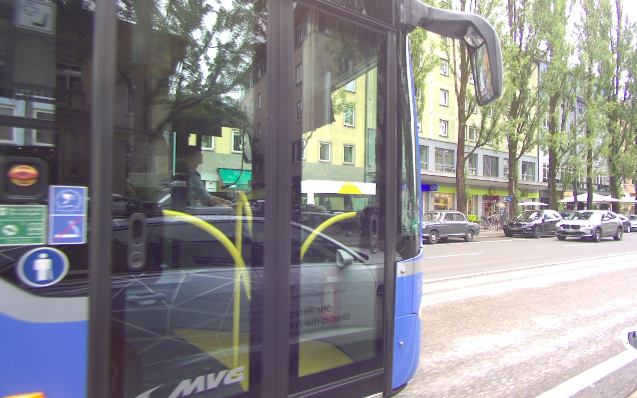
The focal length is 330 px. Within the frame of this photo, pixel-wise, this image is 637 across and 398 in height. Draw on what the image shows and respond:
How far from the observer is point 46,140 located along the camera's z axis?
1124mm

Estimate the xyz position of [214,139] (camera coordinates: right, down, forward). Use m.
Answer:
(-0.44, -0.25, 1.36)

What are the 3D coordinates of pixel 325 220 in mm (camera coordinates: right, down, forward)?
(26, 92, 1660)

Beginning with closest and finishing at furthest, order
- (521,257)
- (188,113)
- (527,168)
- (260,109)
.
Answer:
(188,113), (260,109), (521,257), (527,168)

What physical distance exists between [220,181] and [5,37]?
78cm

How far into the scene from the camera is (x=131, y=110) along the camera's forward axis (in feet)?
4.02

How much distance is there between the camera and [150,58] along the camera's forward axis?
4.74 ft

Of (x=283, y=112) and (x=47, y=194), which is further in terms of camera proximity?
(x=283, y=112)

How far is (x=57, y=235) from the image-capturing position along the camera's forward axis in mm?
3020

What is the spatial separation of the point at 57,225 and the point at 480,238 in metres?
17.5

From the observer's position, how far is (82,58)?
1.10 meters

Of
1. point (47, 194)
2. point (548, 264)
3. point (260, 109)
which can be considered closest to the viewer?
point (47, 194)

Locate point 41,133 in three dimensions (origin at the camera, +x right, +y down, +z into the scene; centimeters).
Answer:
(-104, -24, 122)

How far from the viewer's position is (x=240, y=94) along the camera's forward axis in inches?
62.8

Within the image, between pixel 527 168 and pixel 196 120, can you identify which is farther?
pixel 527 168

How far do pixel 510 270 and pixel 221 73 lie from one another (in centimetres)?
737

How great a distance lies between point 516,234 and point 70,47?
2256 cm

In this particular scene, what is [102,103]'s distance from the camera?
1.15 m

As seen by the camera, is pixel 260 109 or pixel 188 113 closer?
pixel 188 113

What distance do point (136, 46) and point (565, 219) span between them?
862 inches

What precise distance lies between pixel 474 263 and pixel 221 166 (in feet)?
29.0

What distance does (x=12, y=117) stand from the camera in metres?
1.16

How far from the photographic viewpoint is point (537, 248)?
40.4 feet
